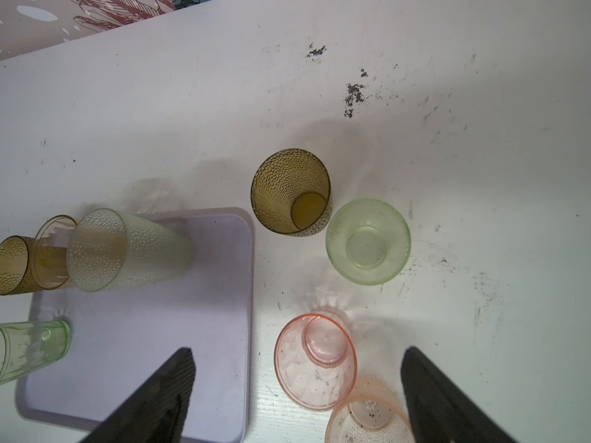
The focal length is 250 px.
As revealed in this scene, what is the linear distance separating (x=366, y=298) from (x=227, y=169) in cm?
25.0

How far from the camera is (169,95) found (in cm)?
42.0

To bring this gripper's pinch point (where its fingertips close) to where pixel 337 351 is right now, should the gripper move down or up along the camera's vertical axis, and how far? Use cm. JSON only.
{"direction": "down", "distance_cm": 8.9}

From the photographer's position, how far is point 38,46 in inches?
21.78

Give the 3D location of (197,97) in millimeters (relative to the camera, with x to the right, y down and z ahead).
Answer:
(-158, -189, 403)

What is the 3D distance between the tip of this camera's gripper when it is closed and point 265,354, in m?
0.238

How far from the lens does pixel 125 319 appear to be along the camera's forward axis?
366mm

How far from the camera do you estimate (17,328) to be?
33.3 cm

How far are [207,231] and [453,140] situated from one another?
332 millimetres

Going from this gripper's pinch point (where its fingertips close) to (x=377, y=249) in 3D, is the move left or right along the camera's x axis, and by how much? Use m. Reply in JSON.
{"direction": "right", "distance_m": 0.096}

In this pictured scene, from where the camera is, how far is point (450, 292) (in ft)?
0.869

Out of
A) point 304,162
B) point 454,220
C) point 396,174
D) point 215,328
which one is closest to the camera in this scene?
point 304,162

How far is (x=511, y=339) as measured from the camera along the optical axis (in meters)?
0.245

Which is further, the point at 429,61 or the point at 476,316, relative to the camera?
the point at 429,61

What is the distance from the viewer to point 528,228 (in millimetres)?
256

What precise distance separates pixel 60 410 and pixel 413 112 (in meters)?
0.625

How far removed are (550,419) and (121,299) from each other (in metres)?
0.516

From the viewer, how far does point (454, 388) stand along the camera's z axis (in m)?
0.073

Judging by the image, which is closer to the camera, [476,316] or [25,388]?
[476,316]

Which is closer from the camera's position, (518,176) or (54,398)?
(518,176)

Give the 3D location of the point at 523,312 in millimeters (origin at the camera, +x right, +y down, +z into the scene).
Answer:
(227, 85, 245)

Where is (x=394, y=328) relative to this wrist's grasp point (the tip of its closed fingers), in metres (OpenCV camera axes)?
(0.108, 0.061, 0.179)

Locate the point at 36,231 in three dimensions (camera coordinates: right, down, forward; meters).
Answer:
(-0.464, 0.017, 0.451)

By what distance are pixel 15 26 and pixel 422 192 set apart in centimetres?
83.1

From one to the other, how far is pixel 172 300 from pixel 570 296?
0.451 m

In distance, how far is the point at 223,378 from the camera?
0.312 m

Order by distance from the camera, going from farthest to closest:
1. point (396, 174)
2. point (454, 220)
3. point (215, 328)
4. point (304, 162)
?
point (215, 328) → point (396, 174) → point (454, 220) → point (304, 162)
